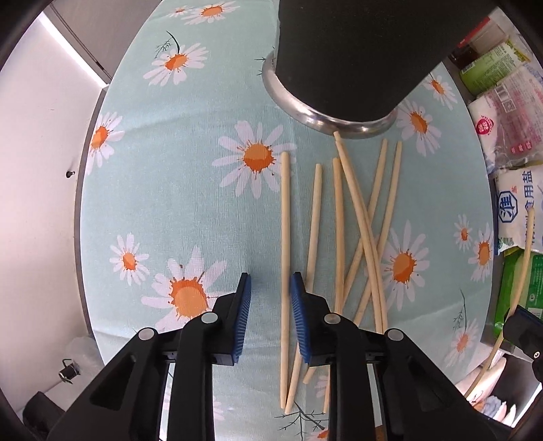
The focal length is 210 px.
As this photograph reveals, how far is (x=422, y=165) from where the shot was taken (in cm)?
14.1

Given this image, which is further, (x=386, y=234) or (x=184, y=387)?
(x=386, y=234)

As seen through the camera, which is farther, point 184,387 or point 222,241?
point 222,241

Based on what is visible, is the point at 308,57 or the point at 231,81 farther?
the point at 231,81

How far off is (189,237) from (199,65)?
14.9cm

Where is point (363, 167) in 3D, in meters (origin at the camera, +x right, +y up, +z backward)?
(0.065, 0.043, -0.137)

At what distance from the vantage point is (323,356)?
6.4cm

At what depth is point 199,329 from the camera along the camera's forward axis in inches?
2.70

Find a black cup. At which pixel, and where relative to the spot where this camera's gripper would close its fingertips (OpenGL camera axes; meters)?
[353,57], offset (0.039, 0.117, 0.059)

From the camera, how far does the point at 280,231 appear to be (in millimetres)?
132

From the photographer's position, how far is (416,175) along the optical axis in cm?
14.0

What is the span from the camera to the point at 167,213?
0.421 feet

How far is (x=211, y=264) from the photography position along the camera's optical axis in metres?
0.128

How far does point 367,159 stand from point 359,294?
9.7 cm

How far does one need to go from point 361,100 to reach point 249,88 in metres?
0.084

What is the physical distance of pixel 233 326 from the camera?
7.4 centimetres

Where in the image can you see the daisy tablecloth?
(176, 163)

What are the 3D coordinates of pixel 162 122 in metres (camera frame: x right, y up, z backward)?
(-0.085, 0.080, -0.131)

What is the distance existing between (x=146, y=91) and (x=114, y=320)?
196 mm
